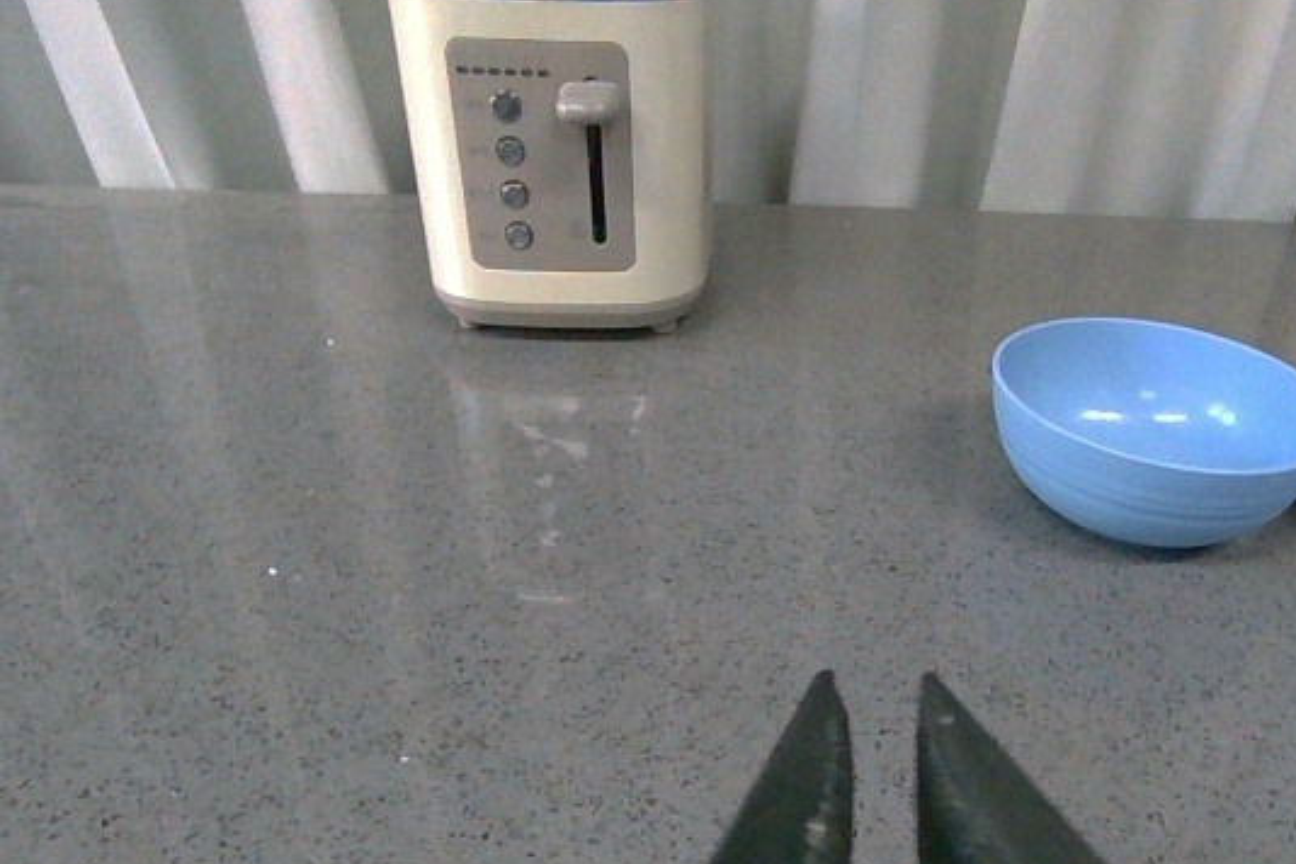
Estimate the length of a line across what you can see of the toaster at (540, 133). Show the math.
True size: about 14.7 cm
Edges: (411, 133), (709, 133)
Size in pixels = 709 - 411 = 298 px
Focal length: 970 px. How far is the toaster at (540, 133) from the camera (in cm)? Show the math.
Distance = focal length * true size / size in pixels = 970 * 14.7 / 298 = 47.8 cm
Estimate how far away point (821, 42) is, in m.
0.70
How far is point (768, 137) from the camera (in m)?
0.77
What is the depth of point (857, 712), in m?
0.31
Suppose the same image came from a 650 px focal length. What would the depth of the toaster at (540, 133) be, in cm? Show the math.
Distance = focal length * true size / size in pixels = 650 * 14.7 / 298 = 32.1 cm
